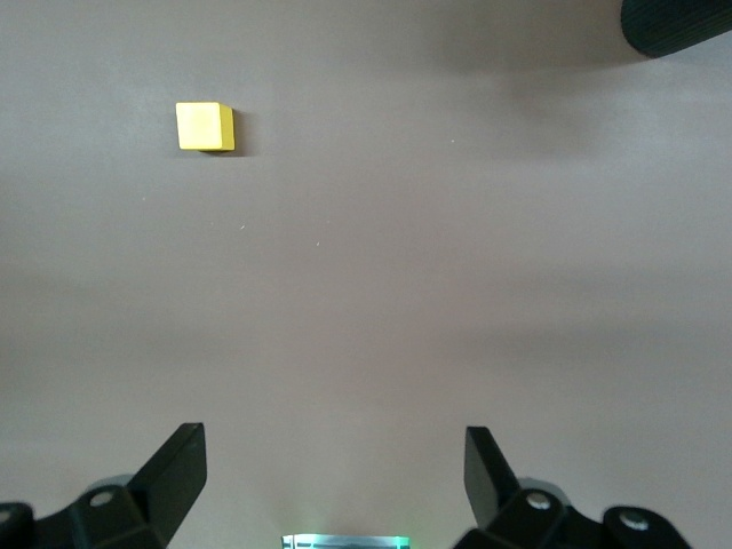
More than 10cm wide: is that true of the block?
No
